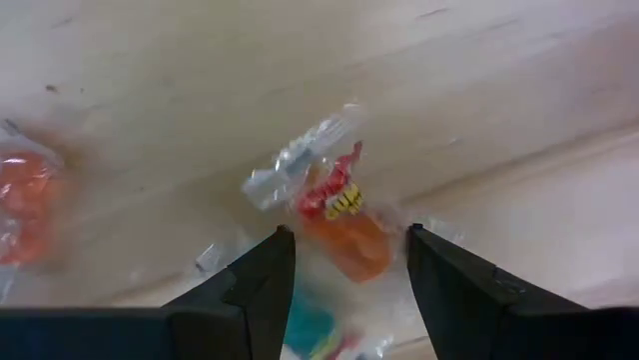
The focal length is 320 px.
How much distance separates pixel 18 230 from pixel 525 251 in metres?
0.183

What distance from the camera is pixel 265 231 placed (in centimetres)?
11.5

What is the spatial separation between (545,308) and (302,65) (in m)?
0.086

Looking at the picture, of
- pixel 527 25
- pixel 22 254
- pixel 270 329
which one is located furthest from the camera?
pixel 22 254

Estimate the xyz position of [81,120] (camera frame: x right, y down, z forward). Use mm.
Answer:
(-79, -21, 106)

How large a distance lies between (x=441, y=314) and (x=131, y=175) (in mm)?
106

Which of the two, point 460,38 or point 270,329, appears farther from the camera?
point 460,38

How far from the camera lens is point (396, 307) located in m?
0.122

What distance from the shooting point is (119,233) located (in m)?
0.116

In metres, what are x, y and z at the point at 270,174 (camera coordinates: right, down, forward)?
(-0.018, -0.003, 0.109)

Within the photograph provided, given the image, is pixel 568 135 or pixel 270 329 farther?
pixel 568 135

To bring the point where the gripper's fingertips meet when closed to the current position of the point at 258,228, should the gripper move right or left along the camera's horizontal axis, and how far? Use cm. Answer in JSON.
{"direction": "left", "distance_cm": 3.3}

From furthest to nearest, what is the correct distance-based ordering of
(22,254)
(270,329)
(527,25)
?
(22,254) > (527,25) > (270,329)

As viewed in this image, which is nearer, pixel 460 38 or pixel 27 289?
pixel 460 38

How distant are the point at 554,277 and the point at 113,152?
16.3 centimetres

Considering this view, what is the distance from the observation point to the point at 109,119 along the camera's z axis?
105mm

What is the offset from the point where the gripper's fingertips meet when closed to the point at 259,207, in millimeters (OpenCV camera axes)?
(-32, -11, 3)

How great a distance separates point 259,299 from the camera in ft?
0.217

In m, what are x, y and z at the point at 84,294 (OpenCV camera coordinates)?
(-0.091, 0.043, 0.122)

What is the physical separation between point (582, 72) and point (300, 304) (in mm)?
121

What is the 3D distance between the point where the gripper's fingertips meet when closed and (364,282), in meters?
0.021

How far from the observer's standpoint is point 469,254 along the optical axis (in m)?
0.083

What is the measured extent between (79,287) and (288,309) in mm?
87

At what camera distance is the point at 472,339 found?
6.7cm

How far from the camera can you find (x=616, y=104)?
0.102m

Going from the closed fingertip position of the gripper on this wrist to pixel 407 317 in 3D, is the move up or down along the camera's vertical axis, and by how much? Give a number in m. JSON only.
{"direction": "down", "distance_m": 0.032}

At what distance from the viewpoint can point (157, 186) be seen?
0.111m
